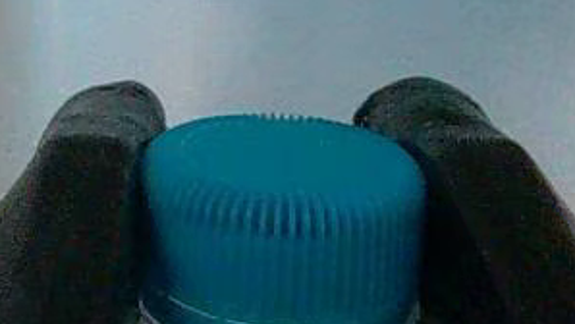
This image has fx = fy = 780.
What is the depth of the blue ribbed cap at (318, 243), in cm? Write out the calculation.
Physical size ≈ 2.5 cm
Edge pixels: (151, 243), (419, 243)
Size in pixels = 419 - 151 = 268 px
Depth = focal length * physical size / size in pixels = 780 * 2.5 / 268 = 7.3 cm
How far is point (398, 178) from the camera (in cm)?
7.3
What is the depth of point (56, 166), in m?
0.07
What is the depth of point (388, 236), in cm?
7.0
